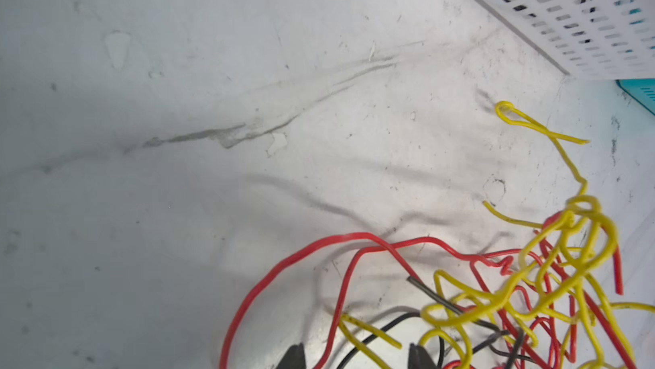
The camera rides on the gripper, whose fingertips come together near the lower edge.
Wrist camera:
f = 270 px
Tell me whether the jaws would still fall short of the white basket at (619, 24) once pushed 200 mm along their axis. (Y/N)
N.
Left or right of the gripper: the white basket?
To center on the white basket, the arm must translate right.
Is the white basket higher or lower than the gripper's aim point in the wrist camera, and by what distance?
According to the wrist camera, the white basket sits relative to the claw's center line at 105 mm up.
